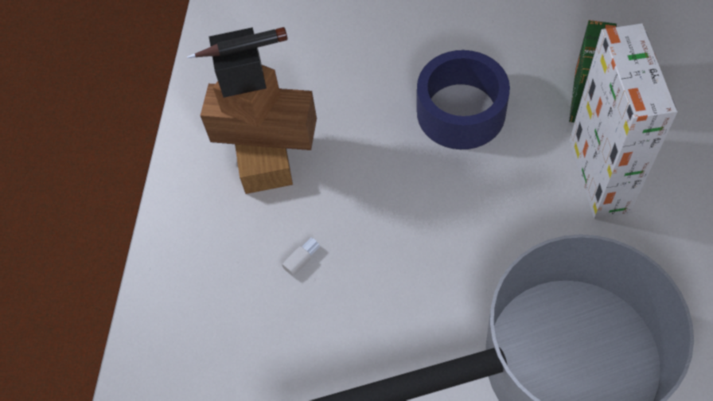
(1) How far is the plug located at (300, 257) from me, looking through this camera?
Solution: 87 centimetres
(2) quick q: the cube located at (238, 67) under 100 centimetres from the cam?
Solution: Yes
(3) If I drew a straight line from the block located at (274, 129) to the plug located at (300, 257), how long would it be?
Solution: 13 centimetres
(4) When you look at this photo, can you tell me which of the two, the spot at pixel (540, 341) or the spot at pixel (298, 57), is positioned farther away from the camera that took it?
Solution: The spot at pixel (298, 57)
(5) Give me the range from the camera to the marker located at (243, 43).
Solution: 79 centimetres
(6) Which of the spot at pixel (379, 375) or the spot at pixel (566, 110) is the shorter distance from the camera?
Solution: The spot at pixel (379, 375)
(7) Depth reading at the block located at (274, 129)?
Solution: 88 centimetres
